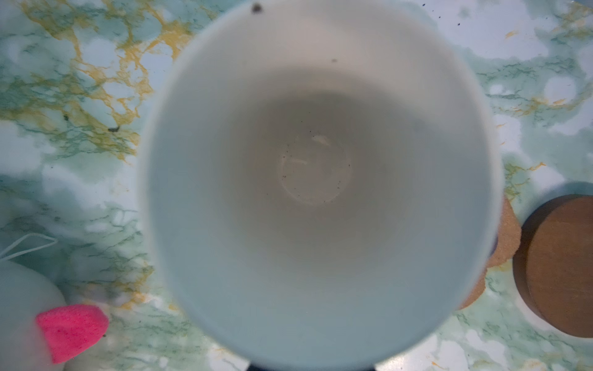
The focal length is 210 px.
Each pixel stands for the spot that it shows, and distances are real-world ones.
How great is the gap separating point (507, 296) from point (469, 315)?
0.121 ft

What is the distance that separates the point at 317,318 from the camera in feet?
0.214

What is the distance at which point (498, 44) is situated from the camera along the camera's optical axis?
180 mm

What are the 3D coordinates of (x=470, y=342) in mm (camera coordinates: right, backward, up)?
(144, -184, -139)

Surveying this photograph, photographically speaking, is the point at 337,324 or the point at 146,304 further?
the point at 146,304

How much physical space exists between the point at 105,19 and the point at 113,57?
0.099ft

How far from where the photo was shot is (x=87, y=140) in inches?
6.79

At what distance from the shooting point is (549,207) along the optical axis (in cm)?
17.4

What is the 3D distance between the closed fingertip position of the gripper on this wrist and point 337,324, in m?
0.035

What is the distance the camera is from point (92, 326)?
148 millimetres

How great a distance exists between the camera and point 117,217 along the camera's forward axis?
0.569 ft

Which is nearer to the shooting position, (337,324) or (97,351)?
(337,324)

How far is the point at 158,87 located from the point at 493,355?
362 millimetres

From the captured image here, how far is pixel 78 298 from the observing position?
0.565 feet

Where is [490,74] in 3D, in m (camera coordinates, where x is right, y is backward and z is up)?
(0.159, -0.180, 0.081)

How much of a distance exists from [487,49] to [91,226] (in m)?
0.364

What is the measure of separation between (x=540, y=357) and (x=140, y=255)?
35.9 cm

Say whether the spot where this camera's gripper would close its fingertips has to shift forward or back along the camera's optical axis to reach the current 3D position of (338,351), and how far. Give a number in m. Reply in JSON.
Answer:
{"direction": "back", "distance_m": 0.037}

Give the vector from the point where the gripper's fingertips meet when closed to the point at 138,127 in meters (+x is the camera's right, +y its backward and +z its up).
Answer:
(-0.140, -0.078, 0.087)

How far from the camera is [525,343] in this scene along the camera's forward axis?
184mm

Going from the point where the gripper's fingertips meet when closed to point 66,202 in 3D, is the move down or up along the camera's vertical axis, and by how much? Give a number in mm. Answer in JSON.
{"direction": "up", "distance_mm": 28}

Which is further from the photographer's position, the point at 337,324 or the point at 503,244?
the point at 503,244

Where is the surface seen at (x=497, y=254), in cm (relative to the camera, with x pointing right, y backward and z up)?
(16.3, -17.7, -6.5)

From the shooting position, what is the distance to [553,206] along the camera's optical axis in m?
0.173

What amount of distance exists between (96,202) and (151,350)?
12.6 cm
